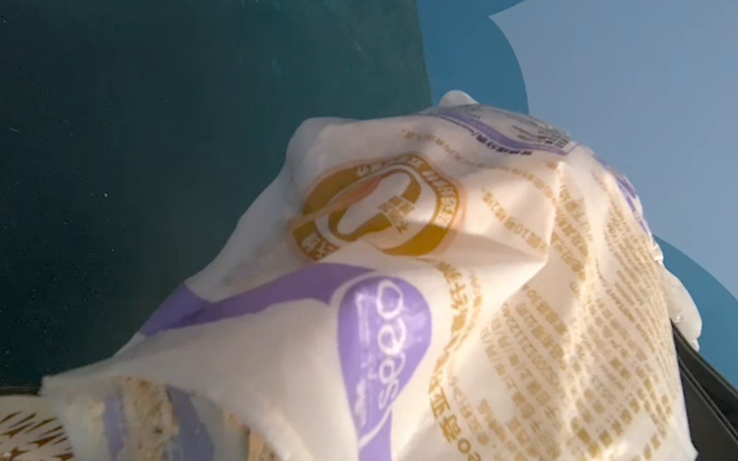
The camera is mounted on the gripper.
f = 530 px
Work out which of point (379, 16) and point (592, 395) is closer to the camera.
1) point (379, 16)
2) point (592, 395)
2
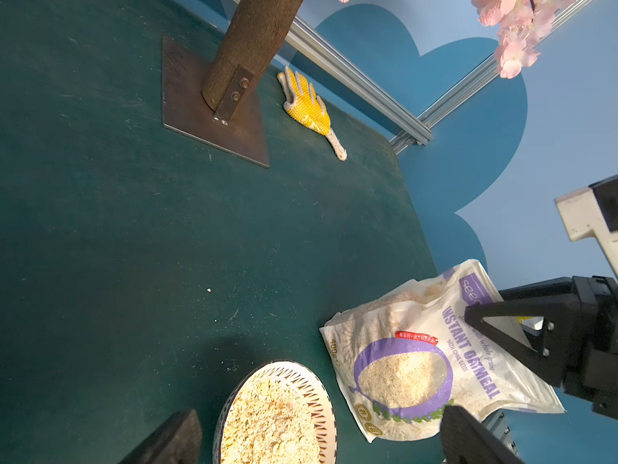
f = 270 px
Work out which of point (366, 277) and point (338, 408) is closer to the camera.
1) point (366, 277)
2) point (338, 408)
2
